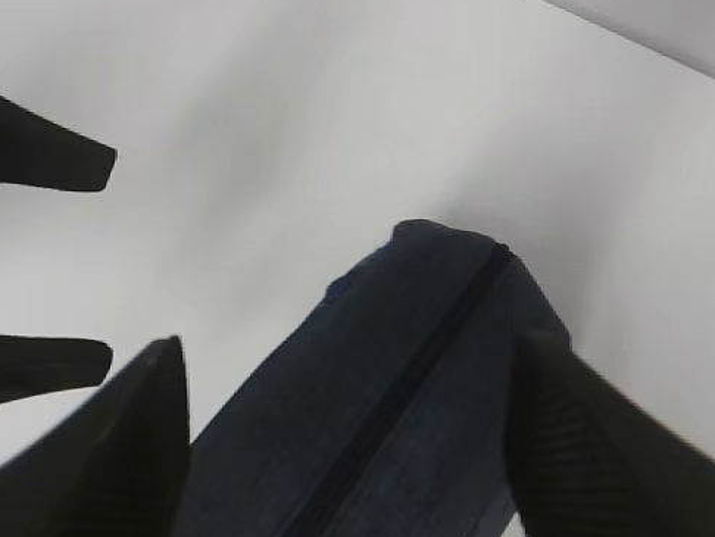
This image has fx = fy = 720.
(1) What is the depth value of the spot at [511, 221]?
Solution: Roughly 494mm.
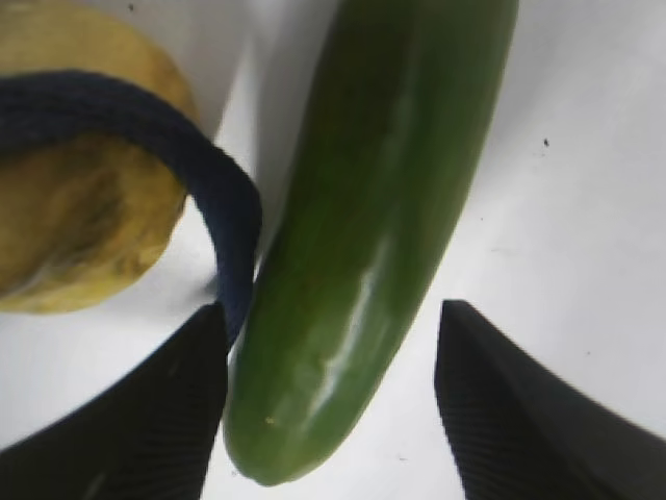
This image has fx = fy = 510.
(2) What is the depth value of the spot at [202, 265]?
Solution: Roughly 171mm.
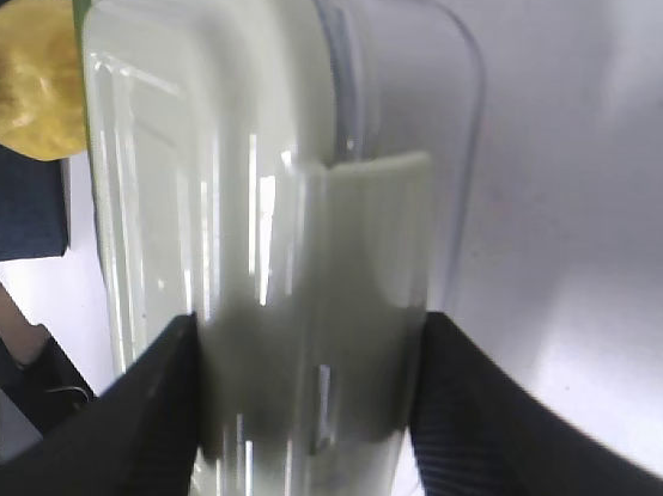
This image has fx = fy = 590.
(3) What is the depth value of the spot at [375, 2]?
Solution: Roughly 153mm.
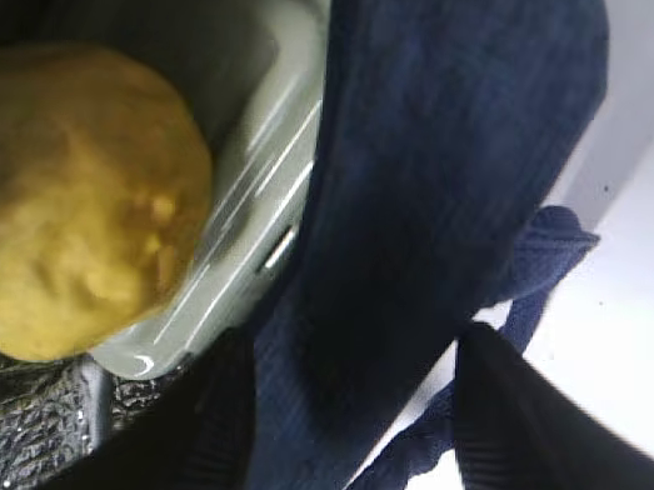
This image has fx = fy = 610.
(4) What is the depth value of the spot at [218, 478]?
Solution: Roughly 95mm.
